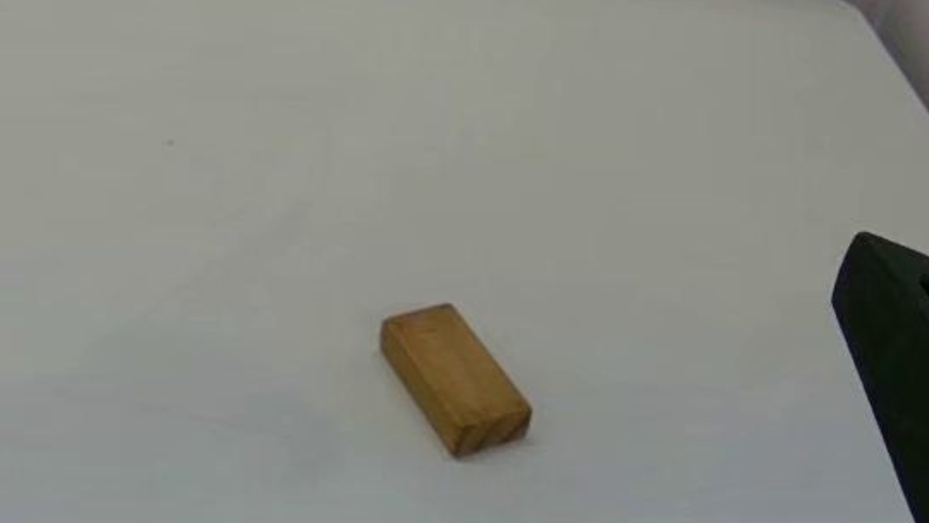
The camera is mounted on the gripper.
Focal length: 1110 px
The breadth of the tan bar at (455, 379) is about 0.03 m.
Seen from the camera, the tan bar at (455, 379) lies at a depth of 0.37 m.
